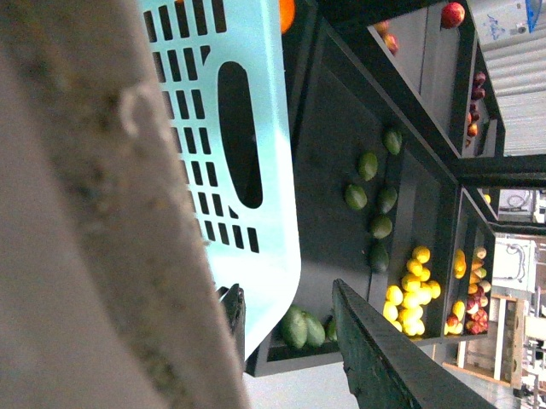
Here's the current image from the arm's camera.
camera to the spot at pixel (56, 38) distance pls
4 cm
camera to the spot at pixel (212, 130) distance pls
24 cm
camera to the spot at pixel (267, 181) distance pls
23 cm
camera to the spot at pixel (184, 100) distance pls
25 cm
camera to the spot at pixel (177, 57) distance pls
23 cm
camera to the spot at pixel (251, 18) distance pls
19 cm
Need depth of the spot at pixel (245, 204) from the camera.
26 cm
